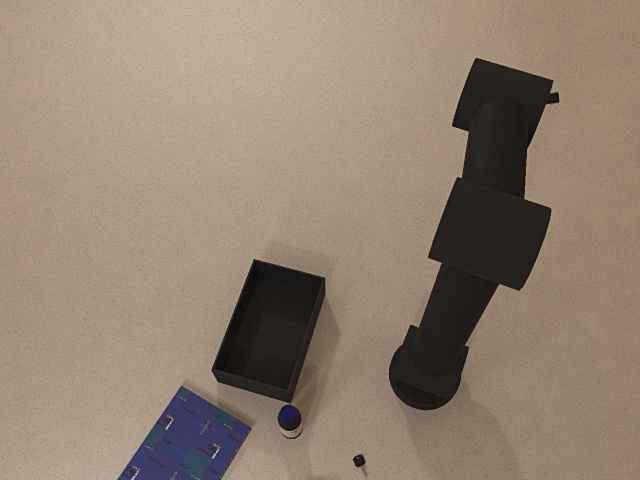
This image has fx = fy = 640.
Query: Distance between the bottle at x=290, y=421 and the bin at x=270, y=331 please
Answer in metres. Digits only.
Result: 0.25
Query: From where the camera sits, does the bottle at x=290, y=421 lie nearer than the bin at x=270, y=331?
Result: yes
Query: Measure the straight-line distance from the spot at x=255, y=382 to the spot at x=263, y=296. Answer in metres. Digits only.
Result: 0.23
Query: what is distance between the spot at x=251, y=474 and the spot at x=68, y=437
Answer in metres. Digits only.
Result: 0.37
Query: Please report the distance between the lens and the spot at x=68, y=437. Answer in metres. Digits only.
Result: 1.27
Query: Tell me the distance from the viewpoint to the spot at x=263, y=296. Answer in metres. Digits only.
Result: 1.41
